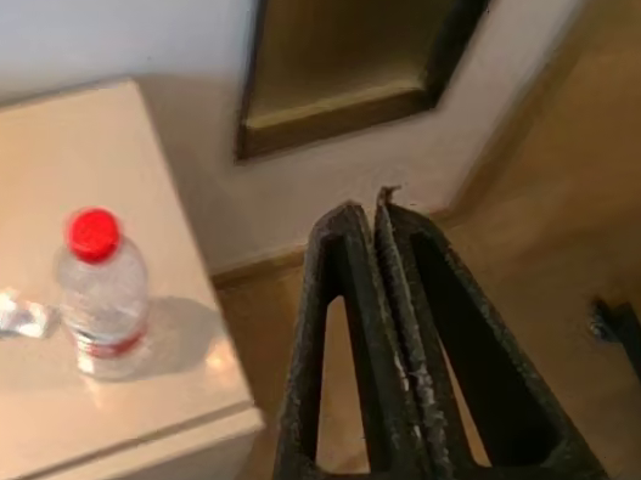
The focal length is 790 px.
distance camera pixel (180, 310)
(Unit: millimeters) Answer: Maybe 727mm.
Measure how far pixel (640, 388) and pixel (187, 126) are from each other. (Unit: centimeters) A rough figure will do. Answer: Estimated: 113cm.
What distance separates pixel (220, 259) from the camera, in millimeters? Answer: The camera is 1336mm from pixel (220, 259).
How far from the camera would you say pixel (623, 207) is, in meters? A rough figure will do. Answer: Around 1.61m.
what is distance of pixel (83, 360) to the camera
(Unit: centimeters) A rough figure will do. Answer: 68cm.
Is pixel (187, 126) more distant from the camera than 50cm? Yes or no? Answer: yes
